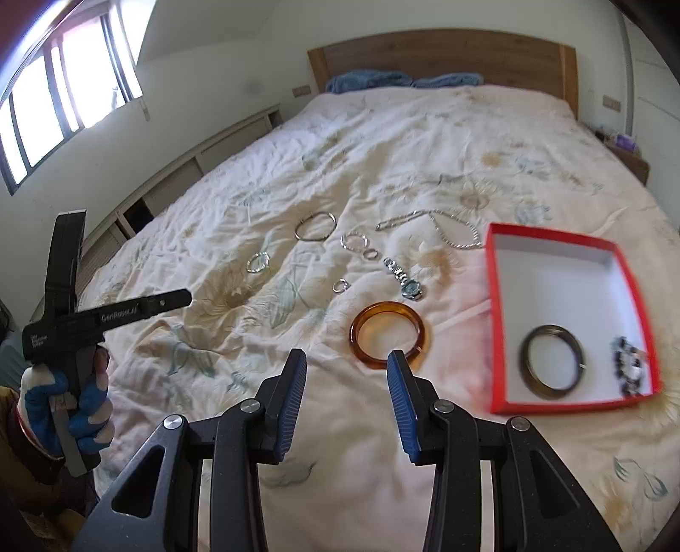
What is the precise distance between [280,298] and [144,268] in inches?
17.37

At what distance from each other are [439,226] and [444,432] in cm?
31.9

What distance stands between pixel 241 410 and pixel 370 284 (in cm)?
25.1

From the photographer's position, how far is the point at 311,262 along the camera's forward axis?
1.213ft

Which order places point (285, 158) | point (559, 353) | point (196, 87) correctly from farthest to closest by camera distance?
1. point (196, 87)
2. point (285, 158)
3. point (559, 353)

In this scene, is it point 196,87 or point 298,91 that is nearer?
point 196,87

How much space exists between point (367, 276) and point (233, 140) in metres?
1.867

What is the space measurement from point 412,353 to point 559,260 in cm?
23.6

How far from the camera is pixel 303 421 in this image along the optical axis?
0.665 ft

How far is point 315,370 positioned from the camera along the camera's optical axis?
24.1cm

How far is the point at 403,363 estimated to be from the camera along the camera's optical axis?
0.341 feet

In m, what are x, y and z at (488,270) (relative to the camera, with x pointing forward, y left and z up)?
(0.277, -0.167, 0.023)

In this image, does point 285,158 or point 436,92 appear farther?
point 436,92

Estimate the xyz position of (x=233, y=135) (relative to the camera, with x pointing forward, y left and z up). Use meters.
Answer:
(1.568, 0.835, 1.139)

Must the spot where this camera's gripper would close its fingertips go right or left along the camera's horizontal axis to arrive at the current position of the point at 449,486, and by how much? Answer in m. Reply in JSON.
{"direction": "right", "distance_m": 0.023}

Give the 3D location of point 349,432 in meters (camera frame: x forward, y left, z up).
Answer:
(0.199, -0.002, -0.121)

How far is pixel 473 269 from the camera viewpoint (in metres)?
0.291

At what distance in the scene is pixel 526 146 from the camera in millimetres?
504

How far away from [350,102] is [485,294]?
4.585 ft

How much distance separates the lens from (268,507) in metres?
0.147

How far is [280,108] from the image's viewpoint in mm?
1875

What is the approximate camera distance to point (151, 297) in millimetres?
178

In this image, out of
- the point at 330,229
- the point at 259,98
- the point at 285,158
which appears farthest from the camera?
the point at 259,98

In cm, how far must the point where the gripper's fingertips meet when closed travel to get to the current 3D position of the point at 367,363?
12.5

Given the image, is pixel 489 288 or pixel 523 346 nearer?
pixel 523 346

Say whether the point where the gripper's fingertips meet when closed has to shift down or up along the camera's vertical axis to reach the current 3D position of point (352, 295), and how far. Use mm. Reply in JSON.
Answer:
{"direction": "up", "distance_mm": 30}

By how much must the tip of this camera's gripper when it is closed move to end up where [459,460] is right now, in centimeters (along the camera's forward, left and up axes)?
(-7.6, -2.8, -0.8)
